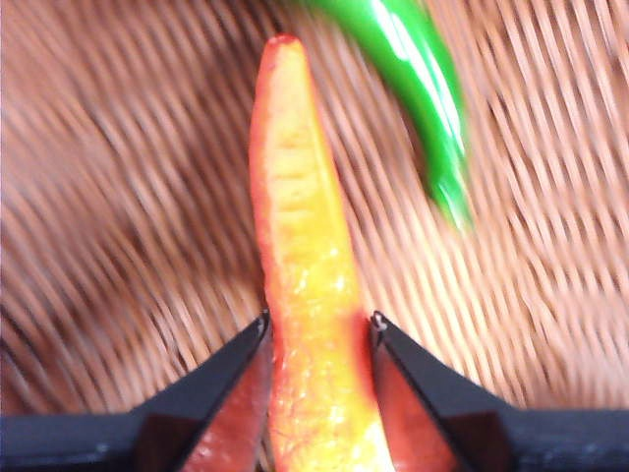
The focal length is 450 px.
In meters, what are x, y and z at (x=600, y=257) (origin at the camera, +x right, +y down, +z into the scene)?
(0.100, 0.007, 0.161)

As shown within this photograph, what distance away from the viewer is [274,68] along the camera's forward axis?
11.8 centimetres

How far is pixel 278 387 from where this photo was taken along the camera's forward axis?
0.087 metres

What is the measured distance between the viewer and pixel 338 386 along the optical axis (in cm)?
9.4

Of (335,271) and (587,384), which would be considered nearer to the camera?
(335,271)

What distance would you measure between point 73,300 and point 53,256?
1.6cm

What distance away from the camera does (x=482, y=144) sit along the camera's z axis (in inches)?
6.14

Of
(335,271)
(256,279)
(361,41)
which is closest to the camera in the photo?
(335,271)

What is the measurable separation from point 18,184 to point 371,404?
0.132 m

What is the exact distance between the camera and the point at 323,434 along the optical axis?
10.3 centimetres

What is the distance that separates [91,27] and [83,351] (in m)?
0.106

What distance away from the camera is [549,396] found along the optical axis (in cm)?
17.6

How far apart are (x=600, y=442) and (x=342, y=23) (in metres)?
0.125

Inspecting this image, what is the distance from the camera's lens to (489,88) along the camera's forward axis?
15.0 centimetres

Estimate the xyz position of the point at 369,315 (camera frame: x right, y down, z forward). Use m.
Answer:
(0.017, 0.029, 0.163)

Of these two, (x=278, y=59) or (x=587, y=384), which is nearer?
(x=278, y=59)

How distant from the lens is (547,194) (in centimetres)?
15.7

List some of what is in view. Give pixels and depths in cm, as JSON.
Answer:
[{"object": "carrot", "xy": [305, 285], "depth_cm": 11.2}]
